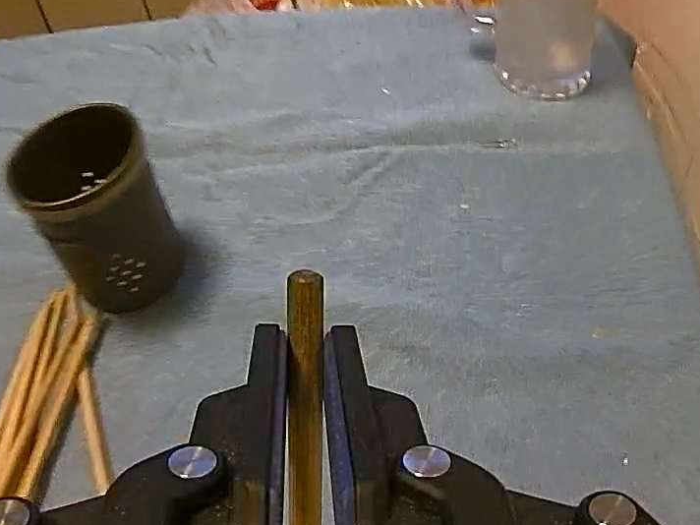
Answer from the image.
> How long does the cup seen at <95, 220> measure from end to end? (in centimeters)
12.4cm
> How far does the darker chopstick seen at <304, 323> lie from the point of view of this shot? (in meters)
0.116m
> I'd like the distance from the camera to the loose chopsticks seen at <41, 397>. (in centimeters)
30.4cm
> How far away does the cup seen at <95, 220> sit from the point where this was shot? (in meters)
0.297m
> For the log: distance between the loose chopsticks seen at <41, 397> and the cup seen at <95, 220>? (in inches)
4.3in
